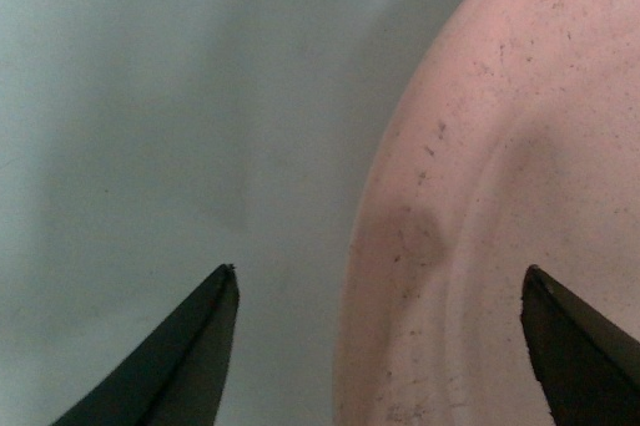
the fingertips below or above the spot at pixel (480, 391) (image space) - Above
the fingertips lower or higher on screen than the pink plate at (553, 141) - Lower
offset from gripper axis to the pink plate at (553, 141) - Right 4.9 centimeters; up 1.2 centimeters
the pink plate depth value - 12.4 centimeters
